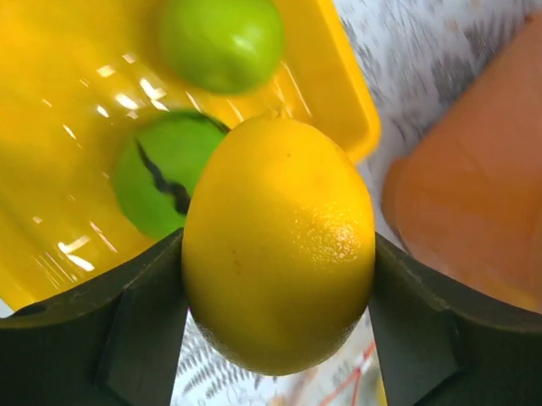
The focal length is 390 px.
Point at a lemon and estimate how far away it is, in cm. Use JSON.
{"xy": [279, 239], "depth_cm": 10.7}
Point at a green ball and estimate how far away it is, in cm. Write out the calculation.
Position in the image: (160, 167)
Opposite edges: (135, 226), (189, 111)
Size in the image = √((189 − 135)² + (226 − 111)²) = 127 px
Actual size ≈ 7.0 cm
Depth = focal length × actual size ÷ size in the image = 390 × 7.0 ÷ 127 = 21.5 cm
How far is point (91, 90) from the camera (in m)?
0.244
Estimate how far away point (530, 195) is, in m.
0.241
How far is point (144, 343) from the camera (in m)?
0.094
